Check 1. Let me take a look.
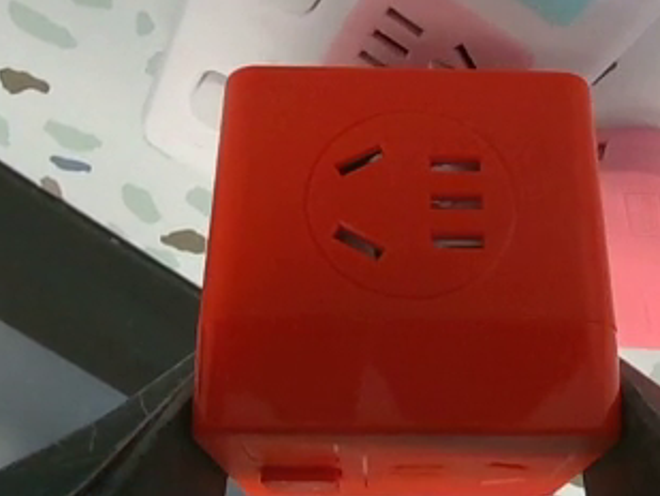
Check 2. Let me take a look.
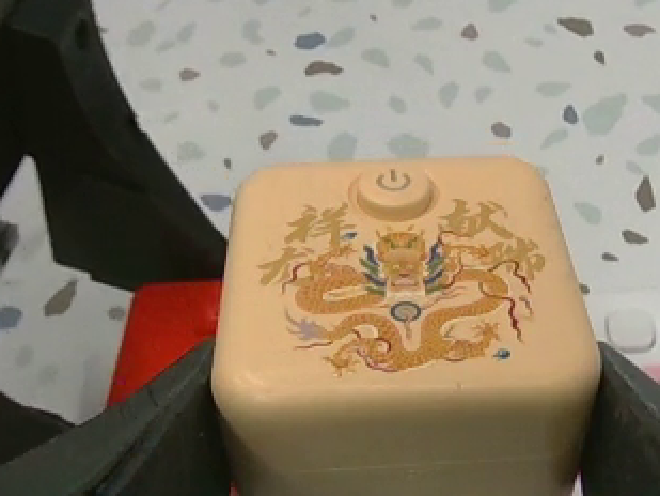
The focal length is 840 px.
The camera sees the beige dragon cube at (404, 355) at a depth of 12 centimeters.
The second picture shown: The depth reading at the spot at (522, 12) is 41 centimeters.
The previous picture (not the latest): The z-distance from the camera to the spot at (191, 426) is 12 centimeters.
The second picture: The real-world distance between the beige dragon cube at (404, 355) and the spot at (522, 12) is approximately 34 centimeters.
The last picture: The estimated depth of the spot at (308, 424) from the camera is 12 centimeters.
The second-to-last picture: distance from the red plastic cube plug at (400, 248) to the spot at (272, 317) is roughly 2 centimeters
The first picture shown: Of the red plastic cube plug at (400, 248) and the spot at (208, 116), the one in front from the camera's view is the red plastic cube plug at (400, 248).
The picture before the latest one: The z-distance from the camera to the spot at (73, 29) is 25 centimeters.
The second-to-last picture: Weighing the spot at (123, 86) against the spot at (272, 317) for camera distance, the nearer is the spot at (272, 317).
